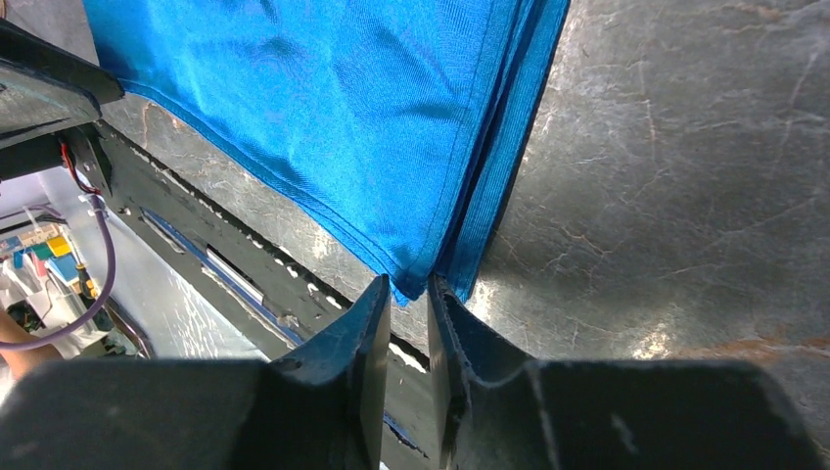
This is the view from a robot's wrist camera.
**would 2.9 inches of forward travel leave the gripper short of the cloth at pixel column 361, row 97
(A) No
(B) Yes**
(A) No

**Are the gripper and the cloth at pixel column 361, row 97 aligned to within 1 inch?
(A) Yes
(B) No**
(B) No

